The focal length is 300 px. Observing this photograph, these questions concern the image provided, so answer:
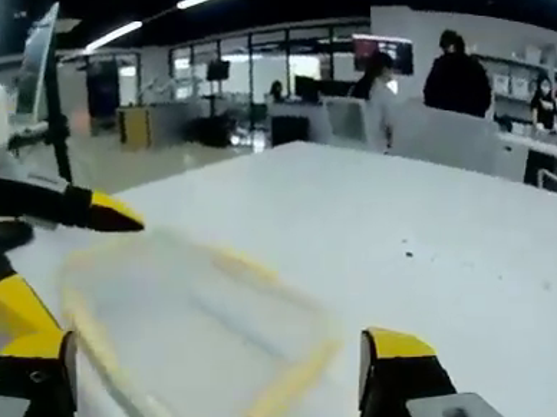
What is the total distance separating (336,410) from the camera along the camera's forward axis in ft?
0.548

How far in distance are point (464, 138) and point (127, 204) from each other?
46.55 inches

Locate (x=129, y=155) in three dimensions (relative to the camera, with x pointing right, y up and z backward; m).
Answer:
(-2.092, 0.754, -3.921)

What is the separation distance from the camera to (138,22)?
4.089 metres

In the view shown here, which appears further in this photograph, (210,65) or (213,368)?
(210,65)

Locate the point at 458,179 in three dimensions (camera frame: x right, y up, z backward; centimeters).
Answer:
(47.3, 6.4, -69.0)

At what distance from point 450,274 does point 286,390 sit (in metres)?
0.280

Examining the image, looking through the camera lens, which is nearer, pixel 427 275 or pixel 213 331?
pixel 213 331

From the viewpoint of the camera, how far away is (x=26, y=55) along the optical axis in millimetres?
486

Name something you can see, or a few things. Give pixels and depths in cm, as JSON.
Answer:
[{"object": "container", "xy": [195, 333], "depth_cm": 22.8}]

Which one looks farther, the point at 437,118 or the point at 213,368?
the point at 437,118

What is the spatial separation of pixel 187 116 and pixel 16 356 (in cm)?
481.7

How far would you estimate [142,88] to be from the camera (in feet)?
14.631

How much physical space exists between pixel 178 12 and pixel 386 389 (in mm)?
5757

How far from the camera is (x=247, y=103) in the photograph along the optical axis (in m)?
4.737

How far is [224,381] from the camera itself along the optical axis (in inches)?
7.31

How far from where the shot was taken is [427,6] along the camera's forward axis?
12.908ft

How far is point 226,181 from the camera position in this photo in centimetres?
61.8
